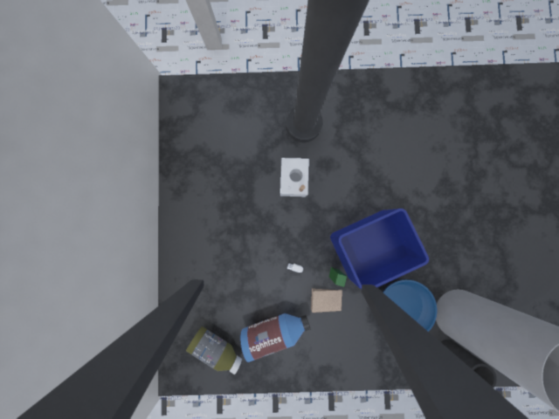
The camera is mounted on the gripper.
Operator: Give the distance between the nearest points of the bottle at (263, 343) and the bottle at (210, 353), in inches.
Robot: 1
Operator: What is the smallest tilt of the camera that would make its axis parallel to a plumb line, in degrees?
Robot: 3
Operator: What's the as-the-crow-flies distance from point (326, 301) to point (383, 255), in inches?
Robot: 7
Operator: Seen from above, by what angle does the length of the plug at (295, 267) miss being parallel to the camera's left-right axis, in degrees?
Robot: 16
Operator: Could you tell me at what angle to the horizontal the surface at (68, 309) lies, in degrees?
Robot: 90
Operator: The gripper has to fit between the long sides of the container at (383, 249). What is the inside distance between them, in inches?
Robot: 5
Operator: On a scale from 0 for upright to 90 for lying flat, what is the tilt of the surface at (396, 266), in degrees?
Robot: 1
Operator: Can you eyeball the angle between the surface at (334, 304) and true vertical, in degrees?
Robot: 76
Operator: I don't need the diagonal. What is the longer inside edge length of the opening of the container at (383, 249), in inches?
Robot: 6
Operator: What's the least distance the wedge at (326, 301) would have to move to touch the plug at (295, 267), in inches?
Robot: 2
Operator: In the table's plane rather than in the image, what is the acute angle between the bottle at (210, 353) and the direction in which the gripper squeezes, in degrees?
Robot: 30
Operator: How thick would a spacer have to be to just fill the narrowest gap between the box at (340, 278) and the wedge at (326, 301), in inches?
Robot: 1
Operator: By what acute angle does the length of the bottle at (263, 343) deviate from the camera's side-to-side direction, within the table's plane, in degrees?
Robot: 20
